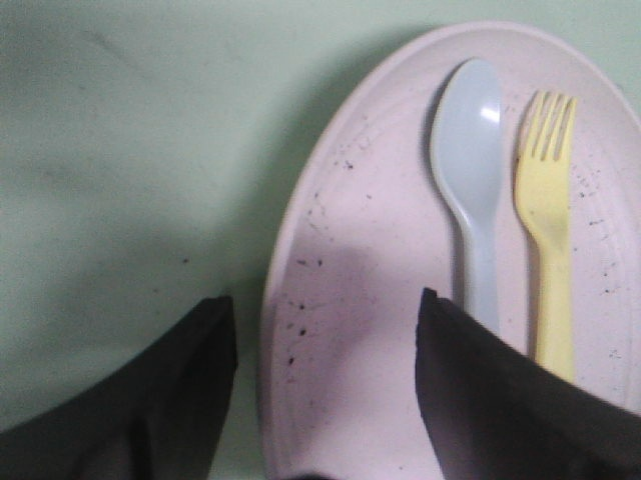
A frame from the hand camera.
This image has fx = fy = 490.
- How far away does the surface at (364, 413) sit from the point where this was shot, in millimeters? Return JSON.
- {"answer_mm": 144}
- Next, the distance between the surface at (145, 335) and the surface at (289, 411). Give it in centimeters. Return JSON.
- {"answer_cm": 4.5}
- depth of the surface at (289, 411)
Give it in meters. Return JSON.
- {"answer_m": 0.133}
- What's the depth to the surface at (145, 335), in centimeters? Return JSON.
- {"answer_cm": 11.6}
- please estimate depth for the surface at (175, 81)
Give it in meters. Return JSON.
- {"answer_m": 0.123}
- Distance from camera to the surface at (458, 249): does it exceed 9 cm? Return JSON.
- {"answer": true}
